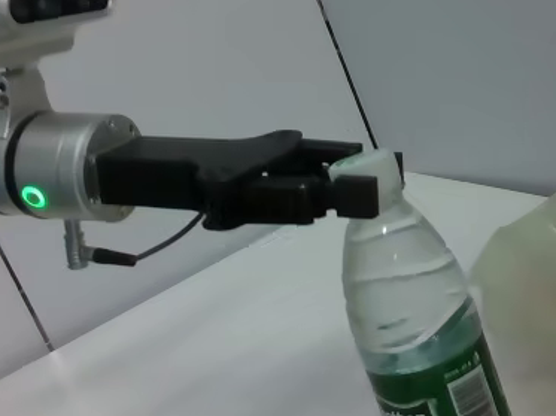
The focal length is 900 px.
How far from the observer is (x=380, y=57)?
92.4cm

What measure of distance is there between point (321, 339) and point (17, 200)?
29.7 cm

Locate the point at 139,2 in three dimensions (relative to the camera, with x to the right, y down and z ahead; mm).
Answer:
(-138, -206, 901)

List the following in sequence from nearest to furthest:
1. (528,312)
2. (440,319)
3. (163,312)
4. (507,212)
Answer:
(440,319) → (528,312) → (507,212) → (163,312)

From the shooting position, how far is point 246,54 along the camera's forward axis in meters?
0.953

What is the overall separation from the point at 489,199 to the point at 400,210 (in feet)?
1.422

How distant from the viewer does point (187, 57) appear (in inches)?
36.55

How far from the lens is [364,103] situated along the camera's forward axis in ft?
3.294

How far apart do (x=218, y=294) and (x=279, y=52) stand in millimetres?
272

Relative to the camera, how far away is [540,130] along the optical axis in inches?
29.76

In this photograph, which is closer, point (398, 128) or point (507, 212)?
point (507, 212)

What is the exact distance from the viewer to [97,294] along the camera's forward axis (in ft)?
3.073

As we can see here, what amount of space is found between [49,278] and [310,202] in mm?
566

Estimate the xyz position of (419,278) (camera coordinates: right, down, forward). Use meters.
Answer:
(0.065, 0.032, 0.411)

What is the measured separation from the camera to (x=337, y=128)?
1.007m

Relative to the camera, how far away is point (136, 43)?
0.906m

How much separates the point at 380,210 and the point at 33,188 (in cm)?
18.2

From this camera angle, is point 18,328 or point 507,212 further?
point 18,328

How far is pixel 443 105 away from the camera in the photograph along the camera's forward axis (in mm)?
868

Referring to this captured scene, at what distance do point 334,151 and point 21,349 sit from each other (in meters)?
0.577

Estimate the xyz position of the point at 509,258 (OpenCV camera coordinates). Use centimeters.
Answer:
(14.9, 3.3, 57.7)

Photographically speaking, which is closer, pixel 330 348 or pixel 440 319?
pixel 440 319

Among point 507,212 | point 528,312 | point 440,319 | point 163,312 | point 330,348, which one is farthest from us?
point 163,312
